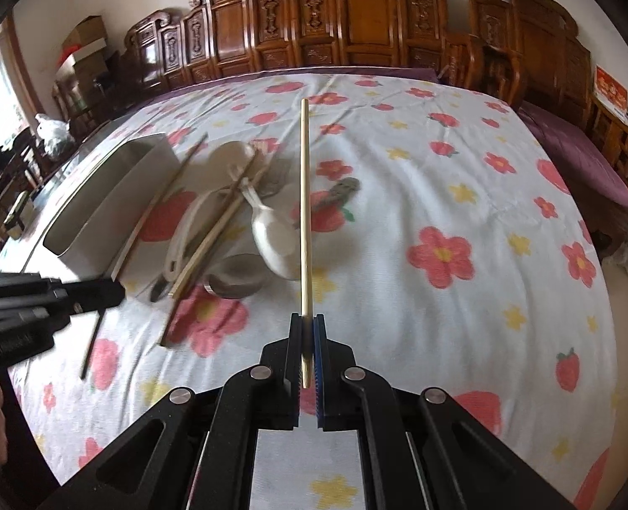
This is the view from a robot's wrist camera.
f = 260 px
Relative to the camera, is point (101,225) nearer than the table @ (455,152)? yes
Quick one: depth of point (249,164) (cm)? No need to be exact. 25 centimetres
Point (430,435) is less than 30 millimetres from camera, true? no
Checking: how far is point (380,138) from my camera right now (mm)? 284 millimetres
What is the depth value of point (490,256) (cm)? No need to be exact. 17 centimetres
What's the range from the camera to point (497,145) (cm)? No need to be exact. 27 centimetres
